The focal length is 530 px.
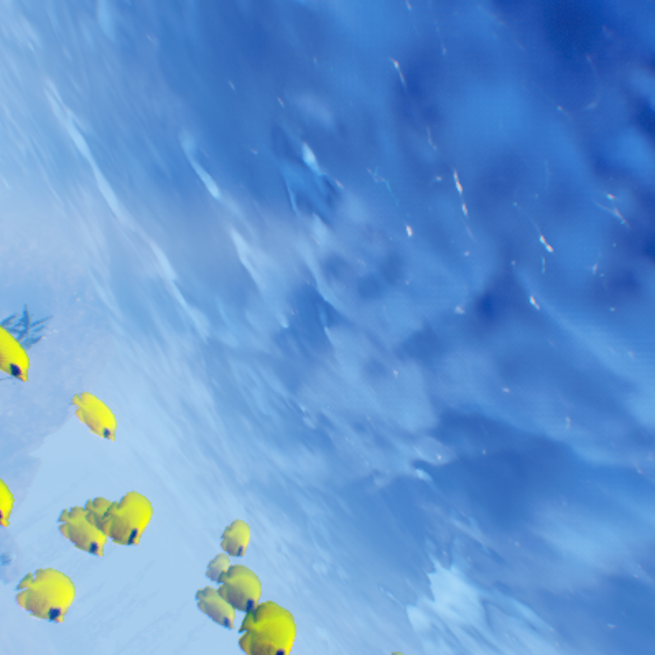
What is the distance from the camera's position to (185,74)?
12415 millimetres

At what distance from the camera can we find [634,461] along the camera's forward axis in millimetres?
8427

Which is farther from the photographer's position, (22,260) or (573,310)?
(22,260)

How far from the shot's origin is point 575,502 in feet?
32.3

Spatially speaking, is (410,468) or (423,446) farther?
(410,468)

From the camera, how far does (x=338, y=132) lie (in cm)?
983

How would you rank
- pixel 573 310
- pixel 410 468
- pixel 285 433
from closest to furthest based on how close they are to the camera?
pixel 573 310 < pixel 410 468 < pixel 285 433

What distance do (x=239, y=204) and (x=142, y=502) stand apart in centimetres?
939

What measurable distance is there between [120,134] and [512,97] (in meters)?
12.6

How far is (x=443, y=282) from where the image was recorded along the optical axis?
9.67 m

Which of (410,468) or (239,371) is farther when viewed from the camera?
(239,371)

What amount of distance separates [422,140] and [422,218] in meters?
1.26

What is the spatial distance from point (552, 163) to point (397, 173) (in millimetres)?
2727

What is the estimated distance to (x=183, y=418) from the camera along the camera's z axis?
2859cm

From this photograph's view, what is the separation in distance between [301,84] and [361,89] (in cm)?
143

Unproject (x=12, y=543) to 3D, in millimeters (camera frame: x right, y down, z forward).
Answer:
(-14532, 10024, 23250)

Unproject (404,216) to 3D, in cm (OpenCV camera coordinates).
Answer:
(135, -190, 962)

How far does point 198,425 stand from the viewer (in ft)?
88.7

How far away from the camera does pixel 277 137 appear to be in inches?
438

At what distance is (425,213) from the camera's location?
9.23 m

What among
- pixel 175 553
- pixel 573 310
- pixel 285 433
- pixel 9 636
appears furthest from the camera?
pixel 175 553

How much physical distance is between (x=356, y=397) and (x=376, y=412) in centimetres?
70

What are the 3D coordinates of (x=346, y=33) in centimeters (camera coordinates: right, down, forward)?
(29, -444, 873)
